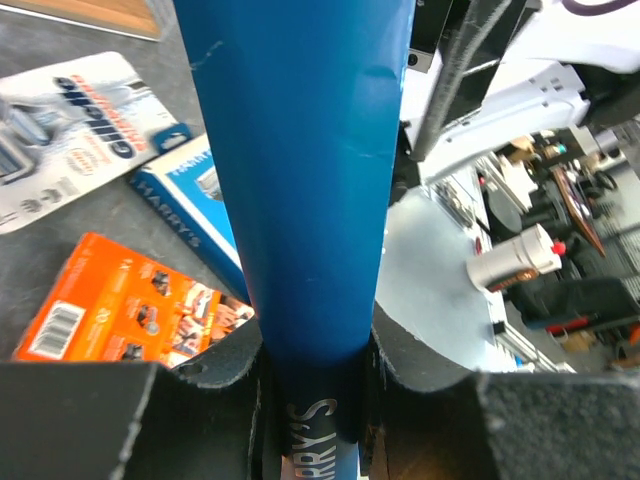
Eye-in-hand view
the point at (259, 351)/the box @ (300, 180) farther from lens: point at (259, 351)
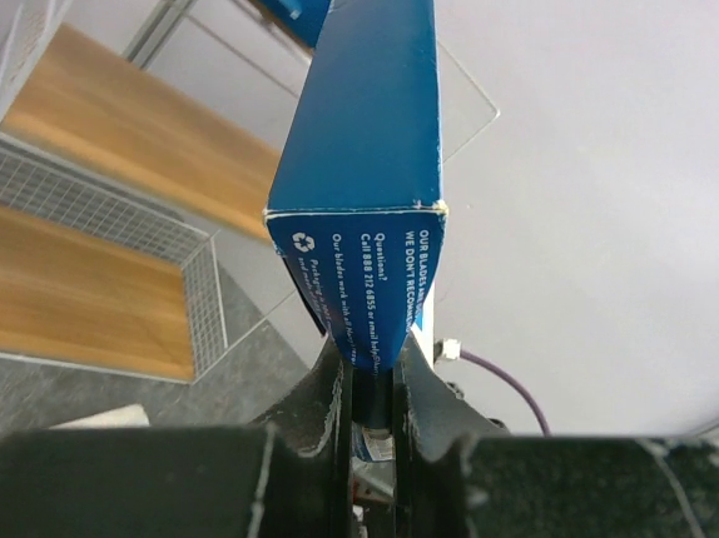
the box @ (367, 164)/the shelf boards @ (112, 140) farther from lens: shelf boards
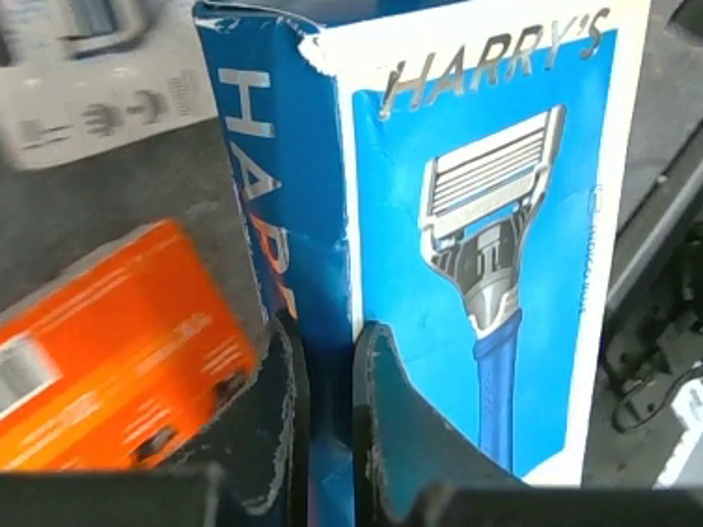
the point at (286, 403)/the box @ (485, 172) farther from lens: box @ (485, 172)
